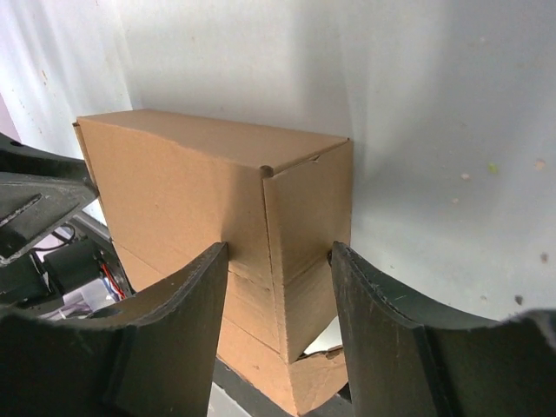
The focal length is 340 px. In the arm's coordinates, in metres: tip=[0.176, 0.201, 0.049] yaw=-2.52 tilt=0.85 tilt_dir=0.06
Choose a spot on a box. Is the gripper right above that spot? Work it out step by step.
Box: at (186, 182)
Spot straight below the gripper: (277, 245)
Gap right in the image ~ -0.048 m
Gap up in the image ~ 0.020 m
Image right, in the arm's axes = (cos(yaw), sin(yaw)) = (cos(-2.52), sin(-2.52)) = (-0.813, -0.582)
Image up, in the arm's axes = (-sin(yaw), cos(yaw)) = (0.582, -0.813)
Move = gap right * image right + gap up * image up = -0.048 * (-0.813, -0.582) + 0.020 * (0.582, -0.813) = (0.051, 0.012) m
Target = tip + move = (0.176, 0.201) + (0.051, 0.012) = (0.227, 0.213) m
Length of the move = sqrt(0.051**2 + 0.012**2) = 0.052 m
Lined up (within 0.02 m)? 0.052 >= 0.02, so no
